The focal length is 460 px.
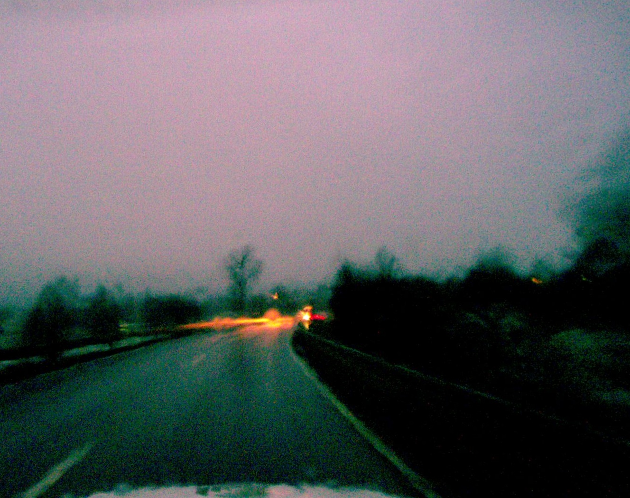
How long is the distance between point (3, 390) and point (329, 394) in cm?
662

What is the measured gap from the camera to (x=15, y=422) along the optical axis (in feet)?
18.2

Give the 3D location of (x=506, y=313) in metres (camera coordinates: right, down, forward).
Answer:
(8.64, 3.18, 23.63)

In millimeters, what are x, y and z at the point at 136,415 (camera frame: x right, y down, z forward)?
(-2633, 2400, 6139)

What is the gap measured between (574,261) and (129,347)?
1667cm

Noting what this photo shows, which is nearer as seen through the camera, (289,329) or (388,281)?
(289,329)

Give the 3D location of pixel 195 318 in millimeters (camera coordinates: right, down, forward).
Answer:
(-16430, 9286, 59534)

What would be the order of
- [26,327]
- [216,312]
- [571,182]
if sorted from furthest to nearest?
[216,312] > [26,327] > [571,182]

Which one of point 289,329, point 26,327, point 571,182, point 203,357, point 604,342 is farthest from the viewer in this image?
point 26,327

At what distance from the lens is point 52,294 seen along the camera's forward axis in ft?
232

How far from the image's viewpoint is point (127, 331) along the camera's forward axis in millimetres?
19090

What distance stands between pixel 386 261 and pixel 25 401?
38.0m

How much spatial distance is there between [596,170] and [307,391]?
13657 millimetres

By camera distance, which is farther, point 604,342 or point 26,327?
point 26,327

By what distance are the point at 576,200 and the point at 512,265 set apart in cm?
1590

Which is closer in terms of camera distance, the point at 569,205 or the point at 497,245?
the point at 569,205

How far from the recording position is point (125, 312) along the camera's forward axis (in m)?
19.2

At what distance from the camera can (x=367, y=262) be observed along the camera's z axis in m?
30.7

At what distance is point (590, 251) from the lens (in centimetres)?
977

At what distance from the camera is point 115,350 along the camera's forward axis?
17943mm

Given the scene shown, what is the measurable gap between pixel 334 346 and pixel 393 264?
100 feet

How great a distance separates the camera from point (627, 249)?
10077mm

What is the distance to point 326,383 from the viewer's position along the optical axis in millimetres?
9488
